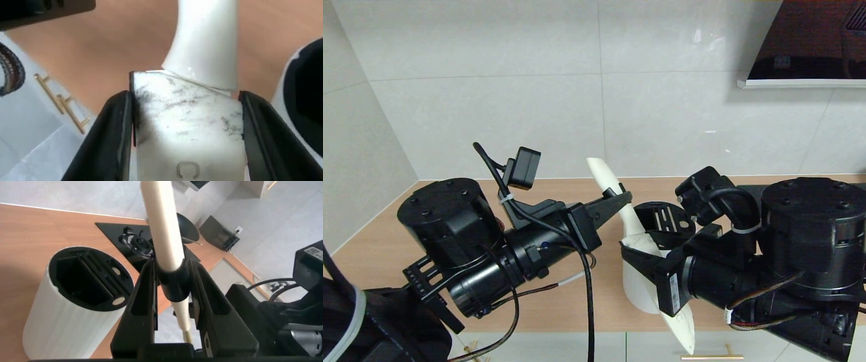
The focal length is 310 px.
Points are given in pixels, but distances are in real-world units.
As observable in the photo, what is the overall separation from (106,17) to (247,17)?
28.4cm

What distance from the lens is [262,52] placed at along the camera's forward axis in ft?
1.82

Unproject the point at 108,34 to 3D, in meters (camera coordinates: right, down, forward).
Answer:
(-0.104, -0.108, 0.623)

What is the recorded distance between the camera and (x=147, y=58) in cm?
57.0

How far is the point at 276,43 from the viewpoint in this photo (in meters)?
0.56

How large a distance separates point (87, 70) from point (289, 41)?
36.7 centimetres

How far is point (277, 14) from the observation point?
613 millimetres

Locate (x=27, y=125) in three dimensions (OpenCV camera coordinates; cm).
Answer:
(-53.2, 14.2, 123.4)

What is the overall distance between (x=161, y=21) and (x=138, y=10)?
0.205 feet

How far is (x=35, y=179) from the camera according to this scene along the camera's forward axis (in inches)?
52.95

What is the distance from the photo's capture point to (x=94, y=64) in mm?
576

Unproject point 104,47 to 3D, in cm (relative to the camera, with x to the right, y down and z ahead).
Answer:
(-11.0, -8.1, 60.3)

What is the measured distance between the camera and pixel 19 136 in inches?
48.73

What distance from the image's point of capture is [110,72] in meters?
0.56

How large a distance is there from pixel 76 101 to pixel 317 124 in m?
0.39

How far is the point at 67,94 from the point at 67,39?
0.449ft

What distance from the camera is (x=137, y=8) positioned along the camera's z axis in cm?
66.8
